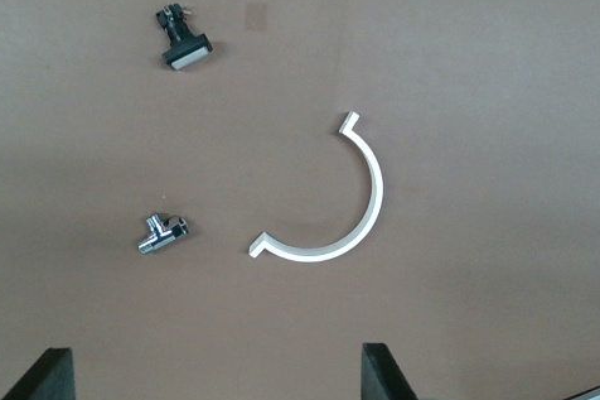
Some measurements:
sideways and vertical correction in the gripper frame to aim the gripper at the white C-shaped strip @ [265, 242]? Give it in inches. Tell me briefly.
You'd move 1.0 in right and 2.0 in down.
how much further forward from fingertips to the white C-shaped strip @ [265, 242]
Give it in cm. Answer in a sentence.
The approach-axis offset between the TCP and the white C-shaped strip @ [265, 242] is 38.6 cm.
